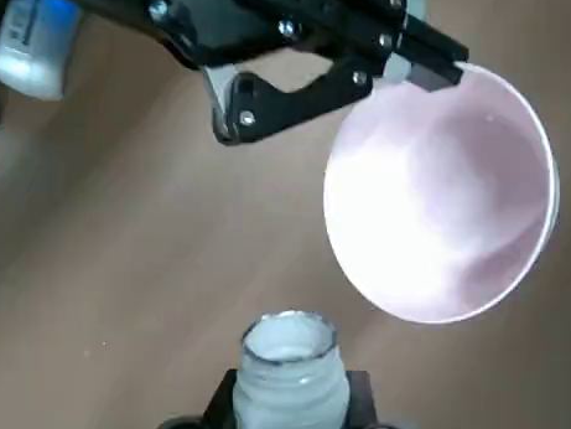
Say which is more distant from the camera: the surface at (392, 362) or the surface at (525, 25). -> The surface at (525, 25)
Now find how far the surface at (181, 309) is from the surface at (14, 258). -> 284 millimetres
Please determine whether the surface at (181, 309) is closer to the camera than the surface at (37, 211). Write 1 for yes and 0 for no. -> 1
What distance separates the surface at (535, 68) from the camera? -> 461 millimetres
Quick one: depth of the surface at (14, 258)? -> 657 millimetres
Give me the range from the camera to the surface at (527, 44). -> 475 millimetres
